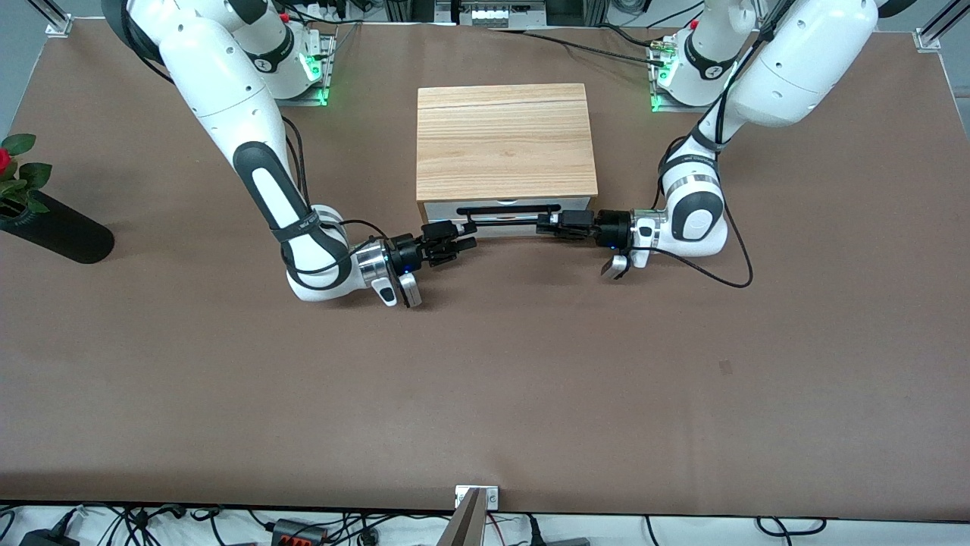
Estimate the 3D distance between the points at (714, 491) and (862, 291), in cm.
56.7
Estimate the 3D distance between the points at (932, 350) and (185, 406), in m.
1.581
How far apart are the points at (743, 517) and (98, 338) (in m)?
1.380
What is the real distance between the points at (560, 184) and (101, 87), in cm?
122.1
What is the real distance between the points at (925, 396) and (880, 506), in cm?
25.4
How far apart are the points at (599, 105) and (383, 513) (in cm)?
106.2
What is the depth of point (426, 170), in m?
0.957
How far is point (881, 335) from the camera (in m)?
1.067
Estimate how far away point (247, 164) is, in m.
0.704
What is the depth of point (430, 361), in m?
1.054
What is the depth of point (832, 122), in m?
1.245
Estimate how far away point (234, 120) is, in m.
0.697
